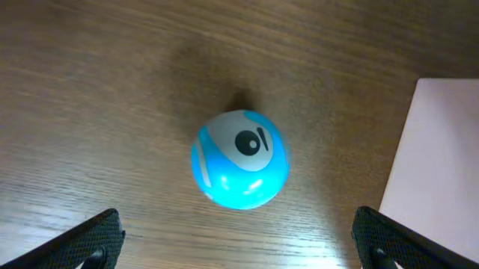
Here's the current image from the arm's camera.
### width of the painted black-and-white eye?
2.4 cm

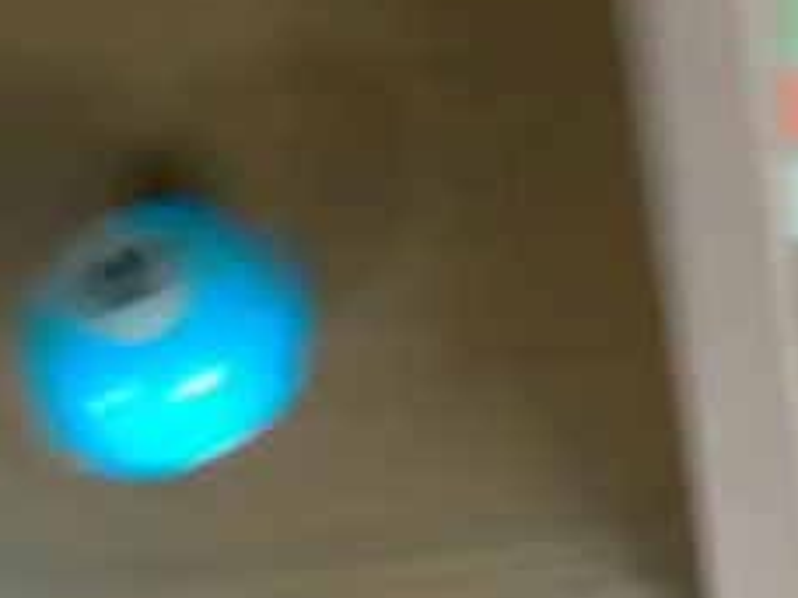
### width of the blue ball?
6.1 cm

